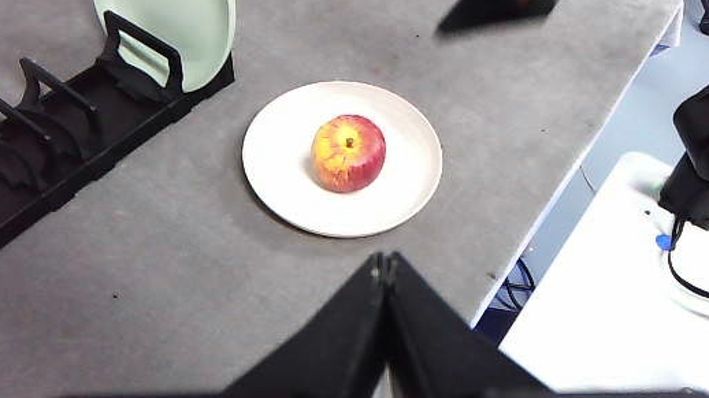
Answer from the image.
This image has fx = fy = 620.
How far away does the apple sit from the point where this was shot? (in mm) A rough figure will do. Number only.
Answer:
583
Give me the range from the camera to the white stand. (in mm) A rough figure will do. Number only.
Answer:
597
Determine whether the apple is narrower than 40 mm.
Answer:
no
